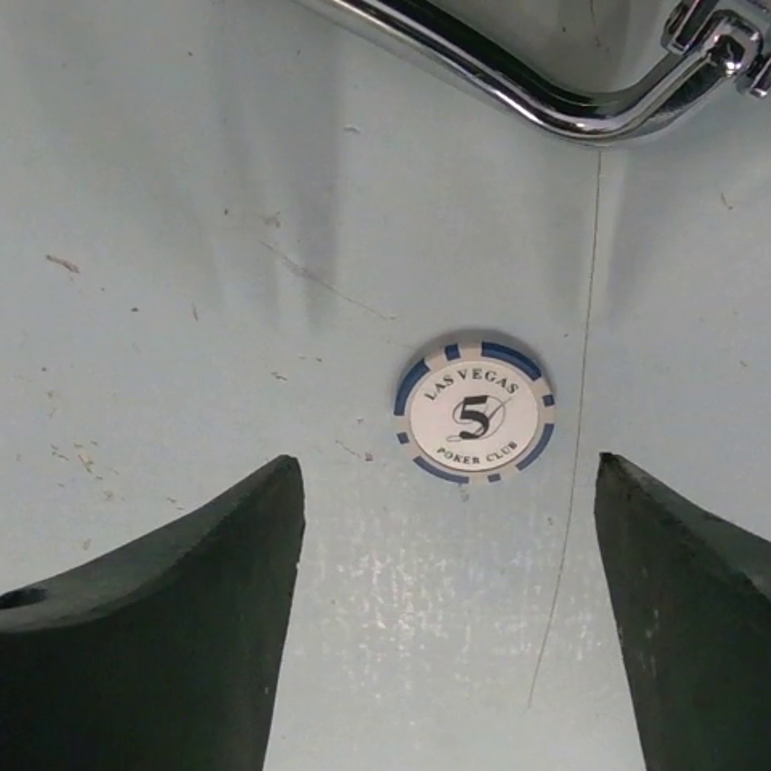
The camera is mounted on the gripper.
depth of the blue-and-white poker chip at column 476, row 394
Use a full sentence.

Seen from the camera, the blue-and-white poker chip at column 476, row 394 lies at a depth of 17.2 centimetres.

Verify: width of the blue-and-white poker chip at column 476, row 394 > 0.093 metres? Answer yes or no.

no

